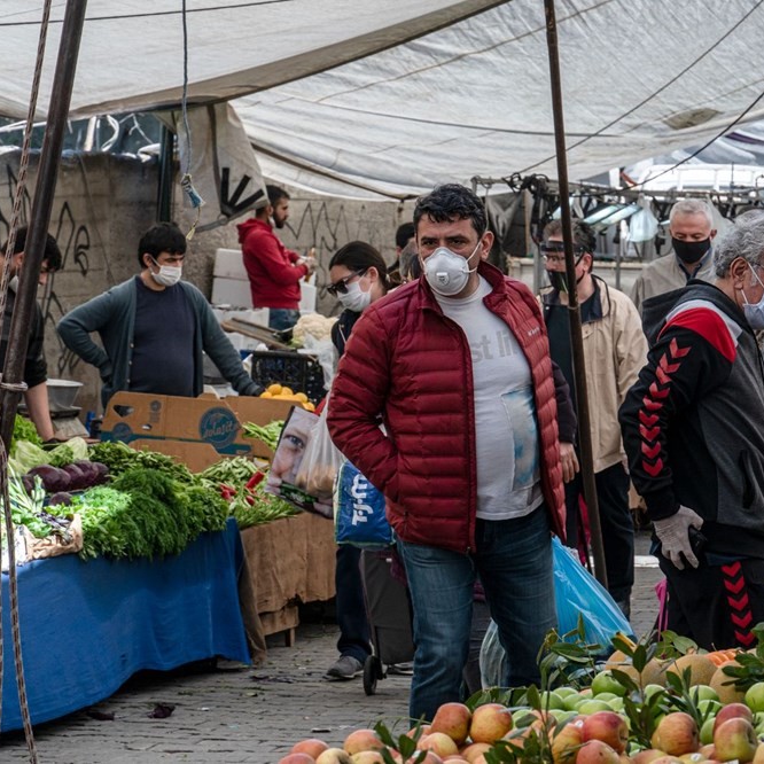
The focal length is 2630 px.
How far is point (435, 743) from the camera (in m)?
5.312
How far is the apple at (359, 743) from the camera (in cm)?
526.9
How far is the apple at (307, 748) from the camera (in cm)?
522.9
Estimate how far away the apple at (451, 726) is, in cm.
547.3
